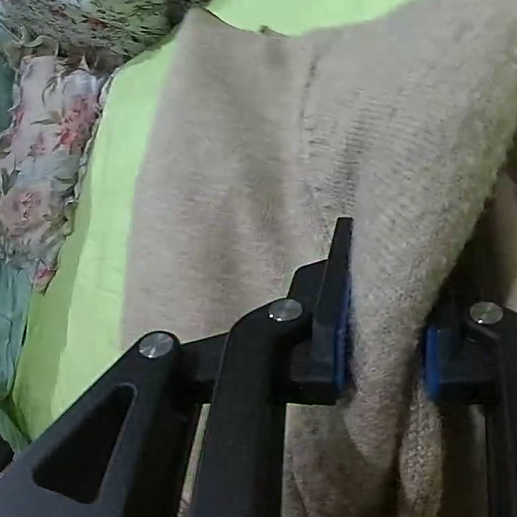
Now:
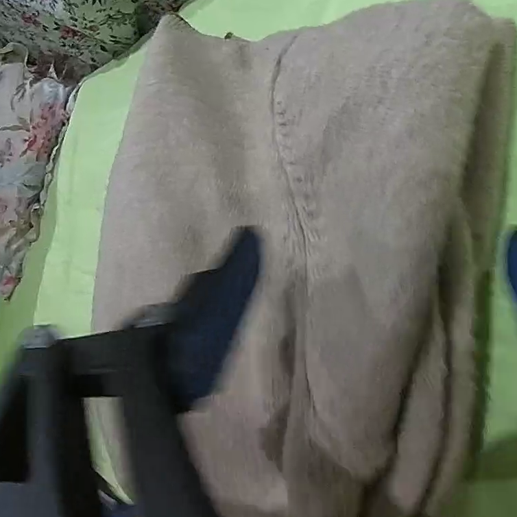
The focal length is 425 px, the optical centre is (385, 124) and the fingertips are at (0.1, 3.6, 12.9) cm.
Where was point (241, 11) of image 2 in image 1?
[276, 3]
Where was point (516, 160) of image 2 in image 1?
out of view
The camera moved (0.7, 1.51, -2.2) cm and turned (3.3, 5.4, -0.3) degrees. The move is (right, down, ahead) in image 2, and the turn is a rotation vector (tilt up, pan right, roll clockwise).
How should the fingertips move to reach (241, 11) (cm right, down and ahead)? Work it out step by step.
Same point in image 1: (276, 3)
Lens distortion: too large to triangulate
Estimated depth ~ 32.7 cm
Right of the camera ~ -11.8 cm
Down from the camera ~ -9.3 cm
From the fingertips = (right, down, depth) - fingertips = (-11.8, -9.3, 32.7) - (0.1, 3.6, 12.9) = (-11.9, -12.9, 19.8) cm
Would closing now pinch that exact spot? no
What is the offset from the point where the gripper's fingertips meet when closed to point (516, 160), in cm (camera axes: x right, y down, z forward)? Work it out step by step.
Same point in image 1: out of view, so can't triangulate
Estimated depth ~ 15.6 cm
Right of the camera ~ 5.0 cm
Down from the camera ~ 1.4 cm
From the fingertips = (right, down, depth) - fingertips = (5.0, 1.4, 15.6) - (0.1, 3.6, 12.9) = (4.9, -2.2, 2.7) cm
Would closing now pinch that exact spot? no
